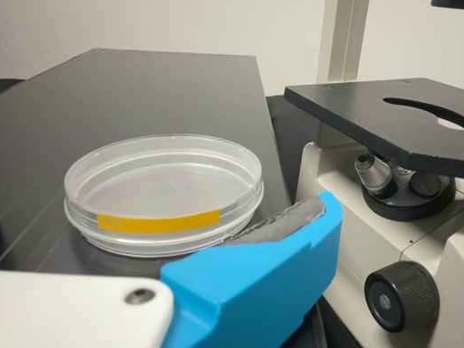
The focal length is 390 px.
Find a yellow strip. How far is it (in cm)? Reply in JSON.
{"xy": [159, 222], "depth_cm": 14.9}
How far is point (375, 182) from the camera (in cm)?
29.5
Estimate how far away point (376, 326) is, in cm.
29.5
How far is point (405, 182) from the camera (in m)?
0.307
